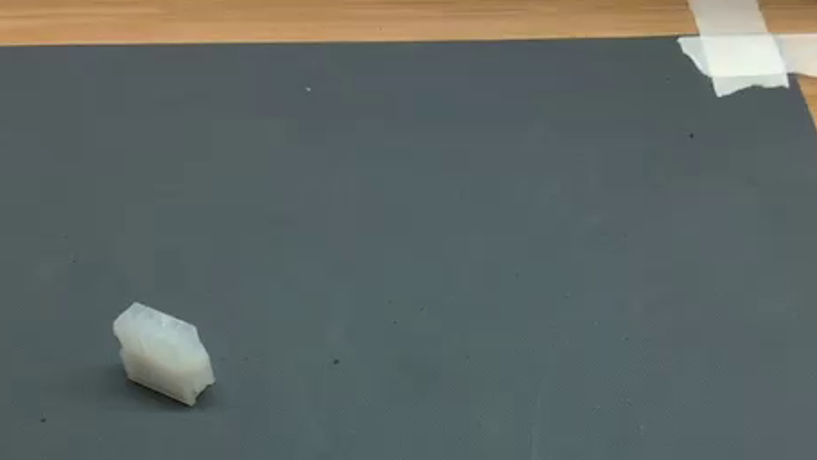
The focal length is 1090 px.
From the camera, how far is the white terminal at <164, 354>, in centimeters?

It's roughly 31.8 cm from the lens.

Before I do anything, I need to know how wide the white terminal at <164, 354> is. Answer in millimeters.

Looks like 32 mm.

